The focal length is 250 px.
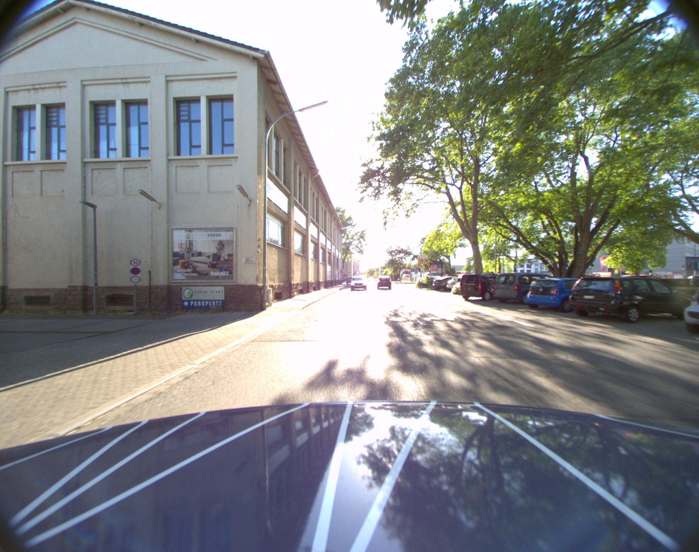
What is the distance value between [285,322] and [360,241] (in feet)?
205

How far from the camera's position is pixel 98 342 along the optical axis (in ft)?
23.4

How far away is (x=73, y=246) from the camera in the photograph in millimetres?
11357

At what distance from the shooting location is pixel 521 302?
43.4 ft

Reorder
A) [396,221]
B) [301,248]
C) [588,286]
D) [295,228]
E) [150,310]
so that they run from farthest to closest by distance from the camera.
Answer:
[396,221], [301,248], [295,228], [150,310], [588,286]

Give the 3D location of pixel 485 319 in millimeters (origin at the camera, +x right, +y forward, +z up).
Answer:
(5167, 9455, -1573)

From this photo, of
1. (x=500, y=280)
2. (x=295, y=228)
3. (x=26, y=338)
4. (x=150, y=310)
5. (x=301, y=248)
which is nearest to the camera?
(x=26, y=338)

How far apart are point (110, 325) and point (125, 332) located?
199cm

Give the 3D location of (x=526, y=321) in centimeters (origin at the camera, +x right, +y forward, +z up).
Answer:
(659, 920, -159)

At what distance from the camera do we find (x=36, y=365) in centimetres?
504

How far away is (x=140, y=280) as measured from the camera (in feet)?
36.9

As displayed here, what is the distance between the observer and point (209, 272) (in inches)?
434

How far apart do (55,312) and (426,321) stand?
664 inches

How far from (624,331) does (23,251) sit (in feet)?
79.9

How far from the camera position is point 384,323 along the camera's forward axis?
851cm

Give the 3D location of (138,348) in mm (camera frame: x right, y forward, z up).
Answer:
(-5239, 6046, -1725)

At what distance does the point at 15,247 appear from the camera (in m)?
11.7

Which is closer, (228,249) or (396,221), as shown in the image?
(228,249)

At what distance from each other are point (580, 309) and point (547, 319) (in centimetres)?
118

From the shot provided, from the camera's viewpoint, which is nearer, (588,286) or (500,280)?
(588,286)

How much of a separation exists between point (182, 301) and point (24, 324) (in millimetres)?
5424

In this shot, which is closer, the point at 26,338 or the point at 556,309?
the point at 26,338

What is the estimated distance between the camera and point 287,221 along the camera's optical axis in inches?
613
